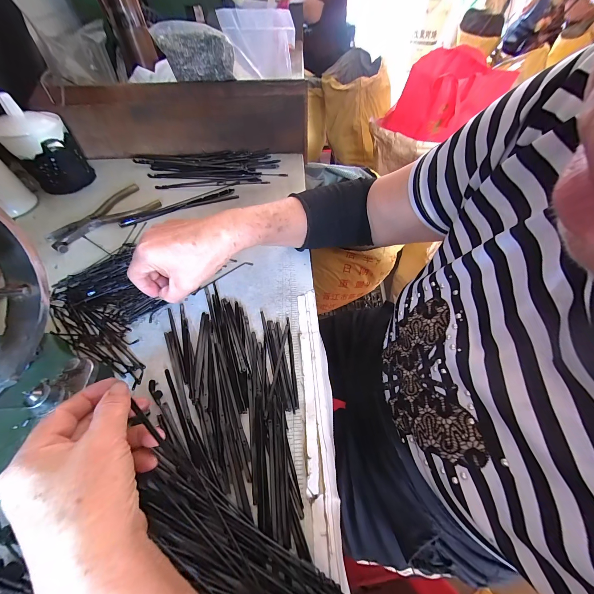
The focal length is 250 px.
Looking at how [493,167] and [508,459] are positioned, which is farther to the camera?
[493,167]

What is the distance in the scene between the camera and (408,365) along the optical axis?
0.817 ft

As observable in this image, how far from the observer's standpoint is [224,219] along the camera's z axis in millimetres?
262

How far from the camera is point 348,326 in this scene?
46.1 centimetres

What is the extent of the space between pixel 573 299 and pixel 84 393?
33.5 cm

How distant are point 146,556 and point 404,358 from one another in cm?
23.4

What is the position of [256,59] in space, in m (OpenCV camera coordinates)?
(-0.075, -0.443, 0.474)

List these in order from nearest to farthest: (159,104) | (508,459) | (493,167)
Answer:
(508,459) → (493,167) → (159,104)

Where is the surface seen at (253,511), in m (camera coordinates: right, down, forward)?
(-0.033, 0.164, 0.194)

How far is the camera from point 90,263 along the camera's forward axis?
0.356 meters

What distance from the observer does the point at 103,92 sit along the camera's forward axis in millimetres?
446

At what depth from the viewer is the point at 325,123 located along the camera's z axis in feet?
4.639

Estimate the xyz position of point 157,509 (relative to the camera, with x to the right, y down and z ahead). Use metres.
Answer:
(-0.104, 0.158, 0.189)

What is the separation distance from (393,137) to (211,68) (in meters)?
0.725

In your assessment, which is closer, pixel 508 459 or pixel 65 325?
pixel 508 459

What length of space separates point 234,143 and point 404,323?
1.593 ft

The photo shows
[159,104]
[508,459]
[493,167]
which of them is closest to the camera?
[508,459]

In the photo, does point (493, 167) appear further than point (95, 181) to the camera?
No

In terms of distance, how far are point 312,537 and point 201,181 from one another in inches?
19.83

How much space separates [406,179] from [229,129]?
15.29 inches

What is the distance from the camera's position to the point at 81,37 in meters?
0.508

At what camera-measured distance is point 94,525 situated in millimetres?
124

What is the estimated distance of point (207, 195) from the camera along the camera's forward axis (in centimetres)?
43.5
